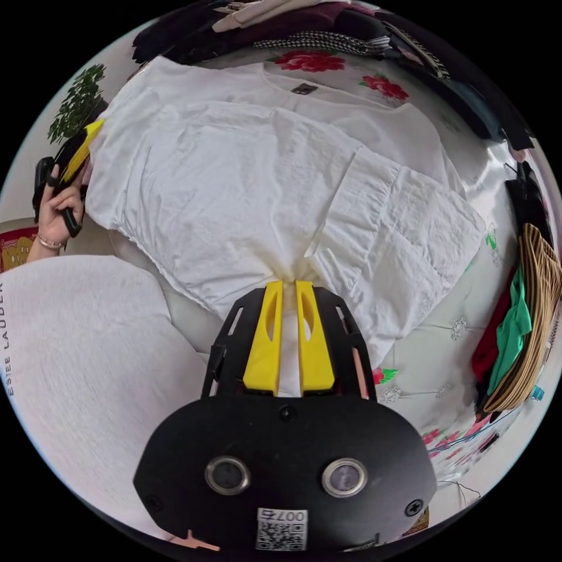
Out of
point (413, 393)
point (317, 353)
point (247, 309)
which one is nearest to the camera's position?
point (317, 353)

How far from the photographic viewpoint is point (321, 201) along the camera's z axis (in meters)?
0.125

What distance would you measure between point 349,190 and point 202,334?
0.735 ft

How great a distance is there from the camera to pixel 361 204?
0.380 ft

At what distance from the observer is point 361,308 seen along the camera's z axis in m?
0.132

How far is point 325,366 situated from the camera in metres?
0.063

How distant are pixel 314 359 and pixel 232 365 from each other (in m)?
0.035

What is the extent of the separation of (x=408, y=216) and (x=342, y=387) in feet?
0.463

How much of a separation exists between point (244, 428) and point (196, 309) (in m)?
0.175

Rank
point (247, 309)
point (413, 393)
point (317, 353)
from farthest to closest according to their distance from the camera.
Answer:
1. point (413, 393)
2. point (247, 309)
3. point (317, 353)

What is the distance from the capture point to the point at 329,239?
12.3 centimetres

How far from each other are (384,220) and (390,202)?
19mm

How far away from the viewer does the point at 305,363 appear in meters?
0.065

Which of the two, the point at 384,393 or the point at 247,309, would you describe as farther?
the point at 384,393

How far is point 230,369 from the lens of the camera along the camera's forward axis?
6.3 centimetres

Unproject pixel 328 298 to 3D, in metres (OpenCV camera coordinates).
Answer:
(0.028, 0.007, 0.097)

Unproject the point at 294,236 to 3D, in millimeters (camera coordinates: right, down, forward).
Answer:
(10, -41, 132)

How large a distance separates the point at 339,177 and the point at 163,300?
0.242 meters

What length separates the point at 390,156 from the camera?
11.1 centimetres

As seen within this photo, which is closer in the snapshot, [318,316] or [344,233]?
[318,316]

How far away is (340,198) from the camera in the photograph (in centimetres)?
11.9

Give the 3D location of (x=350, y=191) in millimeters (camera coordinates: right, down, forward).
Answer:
(57, -79, 117)

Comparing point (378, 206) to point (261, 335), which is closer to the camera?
point (261, 335)
